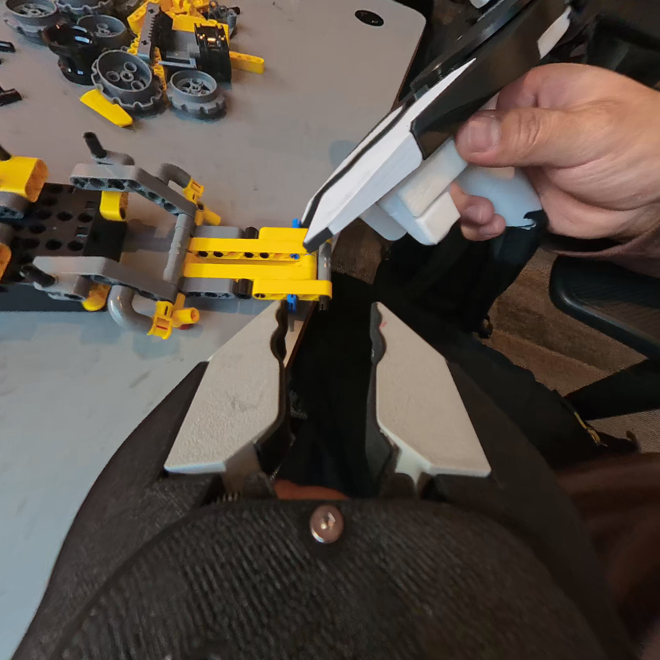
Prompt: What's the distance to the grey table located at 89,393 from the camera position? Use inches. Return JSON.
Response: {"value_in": 4.8}

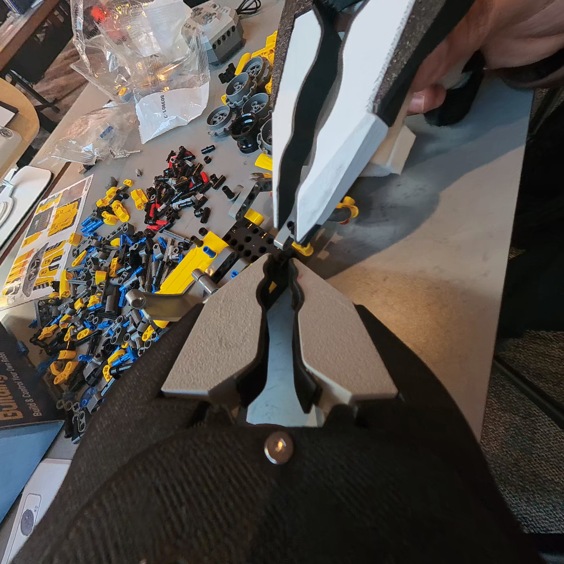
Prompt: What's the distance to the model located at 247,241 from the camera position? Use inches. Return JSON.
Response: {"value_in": 6.6}

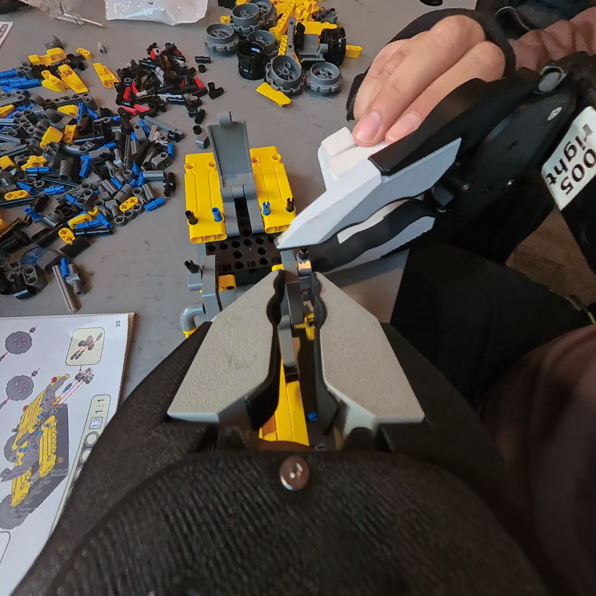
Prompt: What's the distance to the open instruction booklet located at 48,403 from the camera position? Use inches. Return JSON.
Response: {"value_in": 5.8}

